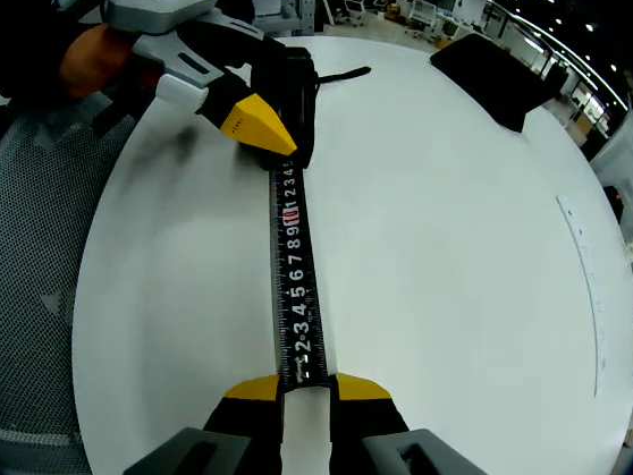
<question>How far does the camera sit from the blade near column 296, row 263? In centimetres, please. Leave out the unit.</question>
<answer>13.1</answer>
<question>How far does the camera sit from the spot at pixel column 380, row 78? In centimetres, please. Leave out the unit.</question>
<answer>26.7</answer>
<question>How far does the camera sit from the spot at pixel column 435, row 416? In centimetres, please. Leave out the unit.</question>
<answer>11.0</answer>
<question>How far does the camera sit from the spot at pixel column 140, row 325? In centimetres, please. Leave out the unit.</question>
<answer>12.5</answer>
<question>How far does the camera sit from the spot at pixel column 429, row 83? In centimetres, please. Leave out the unit.</question>
<answer>28.0</answer>
<question>How far does the camera sit from the spot at pixel column 385, row 237? In centimetres, please. Leave out the unit.</question>
<answer>16.3</answer>
